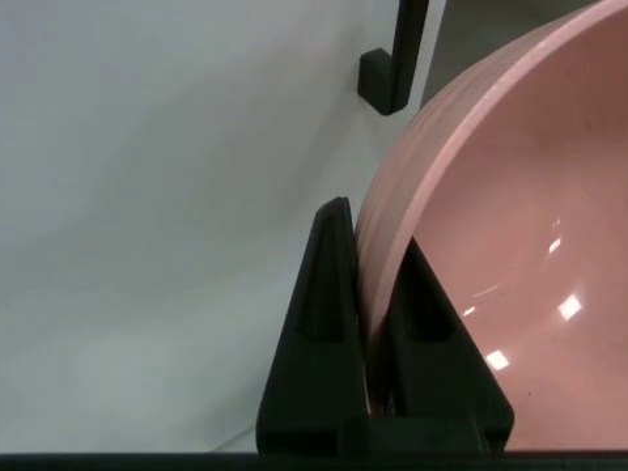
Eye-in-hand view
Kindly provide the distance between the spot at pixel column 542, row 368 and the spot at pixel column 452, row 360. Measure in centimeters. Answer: ~11.7 centimeters
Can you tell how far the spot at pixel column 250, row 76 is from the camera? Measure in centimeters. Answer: ~14.3 centimeters
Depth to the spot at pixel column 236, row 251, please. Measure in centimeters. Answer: ~21.4 centimeters
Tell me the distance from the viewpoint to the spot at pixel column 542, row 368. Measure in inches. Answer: ~6.5 inches
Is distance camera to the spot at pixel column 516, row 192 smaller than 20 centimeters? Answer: yes
